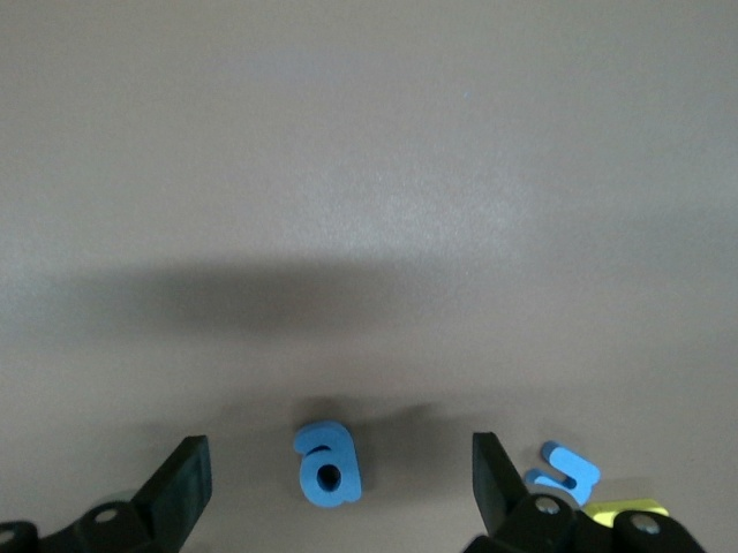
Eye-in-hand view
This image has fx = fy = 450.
<question>distance from camera to pixel <632, 482>?
A. 19.2 centimeters B. 13.6 centimeters</question>
<answer>A. 19.2 centimeters</answer>
<question>distance from camera to pixel <603, 336>?
A. 2.3 centimeters B. 19.1 centimeters C. 4.7 centimeters D. 9.4 centimeters</question>
<answer>B. 19.1 centimeters</answer>
<question>distance from camera to pixel <418, 70>?
A. 18.0 centimeters B. 35.1 centimeters</question>
<answer>A. 18.0 centimeters</answer>
<question>distance from camera to pixel <210, 214>?
A. 17.5 centimeters B. 30.7 centimeters</question>
<answer>A. 17.5 centimeters</answer>
<question>distance from camera to pixel <22, 129>?
A. 16.9 centimeters B. 44.2 centimeters C. 27.3 centimeters D. 71.5 centimeters</question>
<answer>A. 16.9 centimeters</answer>
<question>distance from camera to pixel <399, 257>?
A. 18.4 centimeters B. 31.8 centimeters C. 95.2 centimeters D. 55.0 centimeters</question>
<answer>A. 18.4 centimeters</answer>
